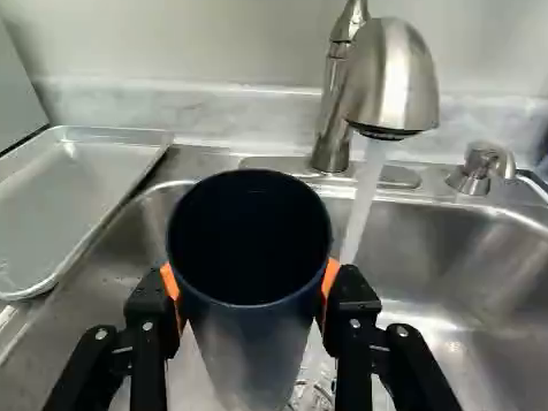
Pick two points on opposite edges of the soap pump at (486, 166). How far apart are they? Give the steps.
Physical size ≈ 7.1 cm
Edges: (468, 195), (500, 146)
Size in the image = √((500 - 468)² + (195 - 146)²) = 59 px
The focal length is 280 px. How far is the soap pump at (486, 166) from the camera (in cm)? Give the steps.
Distance from the camera = focal length × physical size / size in the image = 280 × 7.1 / 59 = 33.7 cm
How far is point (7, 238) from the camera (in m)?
0.314
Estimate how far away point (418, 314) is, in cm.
43.7
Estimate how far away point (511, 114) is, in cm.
39.6
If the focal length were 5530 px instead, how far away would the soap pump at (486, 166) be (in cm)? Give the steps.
Distance from the camera = focal length × physical size / size in the image = 5530 × 7.1 / 59 = 665.5 cm
